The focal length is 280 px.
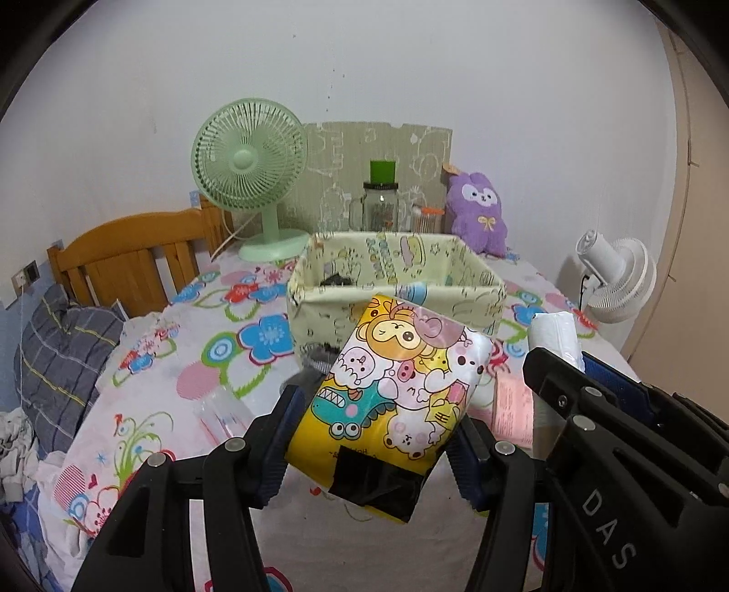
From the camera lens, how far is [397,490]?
7.8cm

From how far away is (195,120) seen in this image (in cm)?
48.1

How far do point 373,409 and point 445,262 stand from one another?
313mm

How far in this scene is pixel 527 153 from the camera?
0.572 m

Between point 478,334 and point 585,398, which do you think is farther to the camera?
point 478,334

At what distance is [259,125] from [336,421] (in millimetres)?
470

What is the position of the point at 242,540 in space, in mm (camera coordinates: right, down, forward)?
(-26, 46, 40)

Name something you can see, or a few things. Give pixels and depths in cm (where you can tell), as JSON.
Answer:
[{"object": "yellow cartoon-print tissue pack", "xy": [391, 401], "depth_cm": 9.0}, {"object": "wooden chair", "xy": [122, 259]}, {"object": "purple plush", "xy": [476, 213], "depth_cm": 55.3}, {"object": "pale yellow fabric storage box", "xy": [325, 320], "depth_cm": 23.3}, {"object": "green fan", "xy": [248, 181], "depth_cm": 40.6}, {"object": "jar", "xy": [377, 205], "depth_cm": 52.6}]

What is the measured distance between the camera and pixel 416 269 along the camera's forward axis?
369 mm

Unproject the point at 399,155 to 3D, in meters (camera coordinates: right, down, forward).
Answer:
(0.076, -0.393, 0.591)

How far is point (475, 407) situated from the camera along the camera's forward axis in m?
0.241

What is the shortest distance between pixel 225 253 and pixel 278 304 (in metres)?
0.306

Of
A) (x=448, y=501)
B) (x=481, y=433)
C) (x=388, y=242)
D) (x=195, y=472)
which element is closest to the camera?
(x=195, y=472)

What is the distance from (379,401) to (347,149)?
0.653m

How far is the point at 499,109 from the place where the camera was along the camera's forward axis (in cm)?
51.0

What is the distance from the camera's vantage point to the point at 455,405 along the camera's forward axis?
86mm

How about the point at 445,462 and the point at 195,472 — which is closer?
the point at 195,472

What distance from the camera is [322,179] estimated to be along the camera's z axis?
0.618 metres
